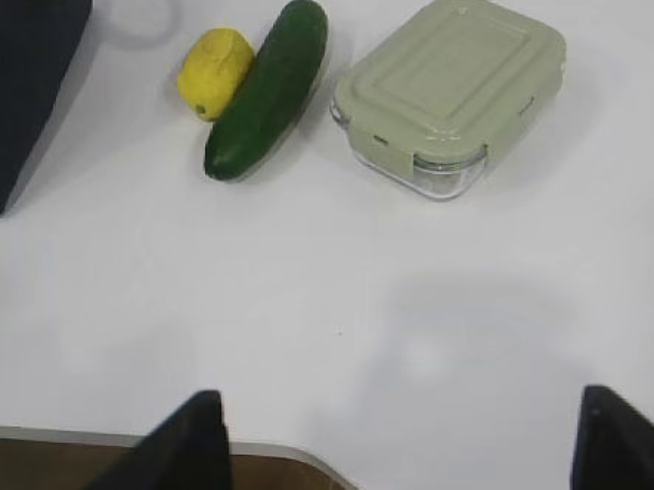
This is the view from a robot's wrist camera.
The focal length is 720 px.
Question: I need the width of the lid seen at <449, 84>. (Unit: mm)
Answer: 135 mm

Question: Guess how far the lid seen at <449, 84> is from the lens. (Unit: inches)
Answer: 16.5 in

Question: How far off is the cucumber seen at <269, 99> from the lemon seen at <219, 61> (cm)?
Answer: 4.6 cm

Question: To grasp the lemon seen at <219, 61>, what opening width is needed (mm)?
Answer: 39 mm

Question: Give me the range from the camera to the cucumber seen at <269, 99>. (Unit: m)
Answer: 0.455 m

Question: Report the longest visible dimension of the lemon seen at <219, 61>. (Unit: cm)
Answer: 5.9 cm

